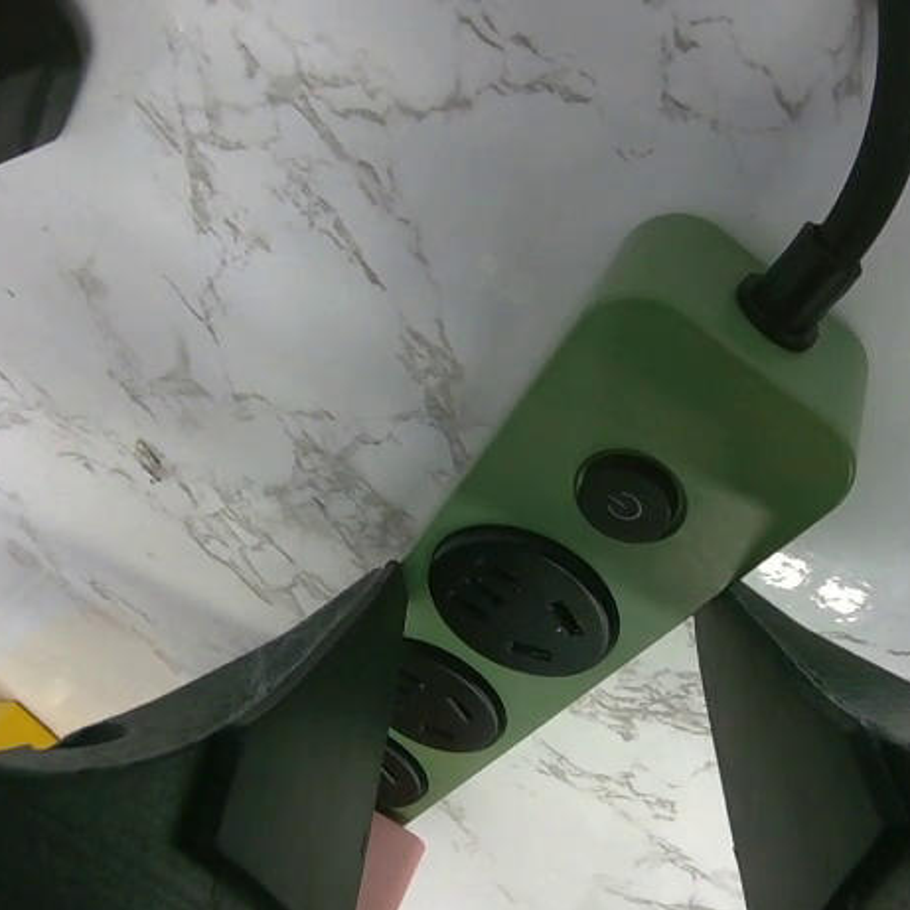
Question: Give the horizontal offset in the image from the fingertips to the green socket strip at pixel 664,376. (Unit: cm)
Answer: Right: 1.6 cm.

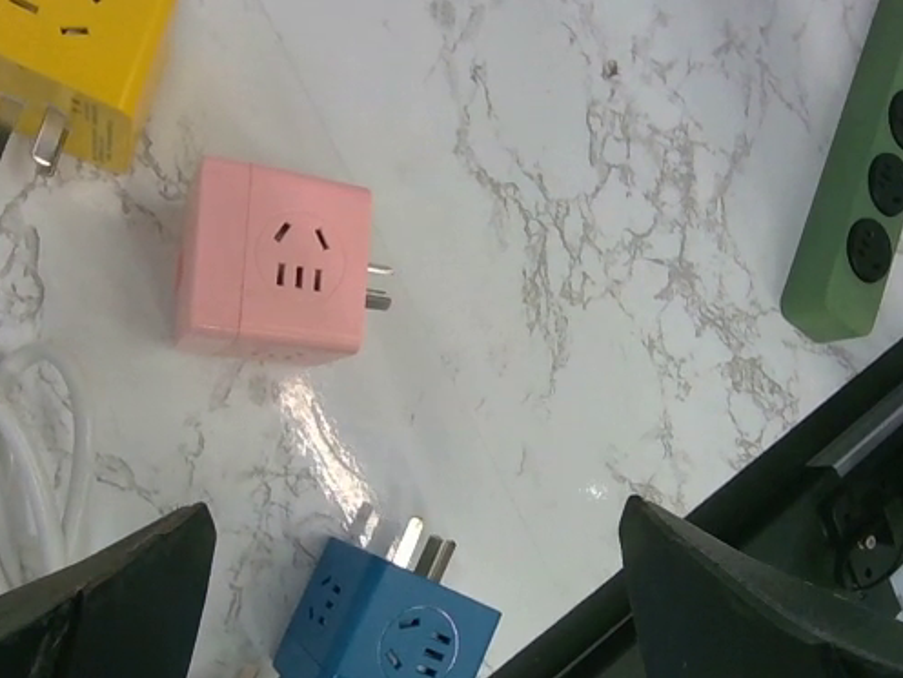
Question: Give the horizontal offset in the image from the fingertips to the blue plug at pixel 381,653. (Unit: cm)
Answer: Left: 1.3 cm.

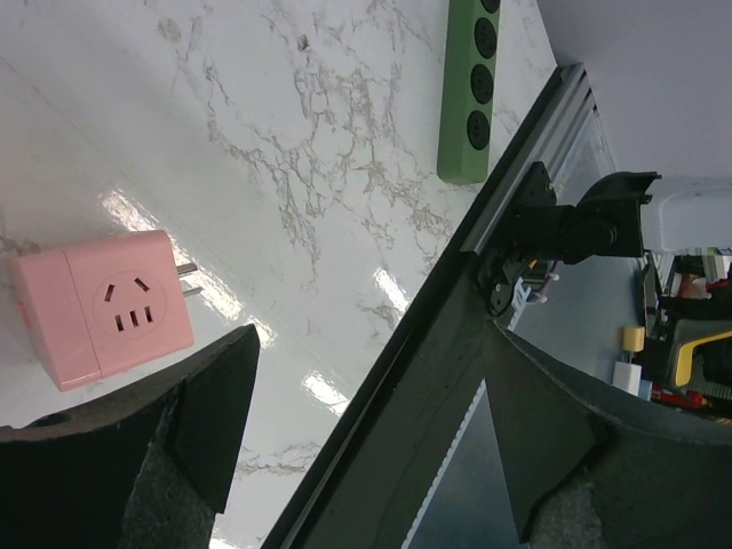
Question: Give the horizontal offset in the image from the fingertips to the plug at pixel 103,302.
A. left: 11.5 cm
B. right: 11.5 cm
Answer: A.

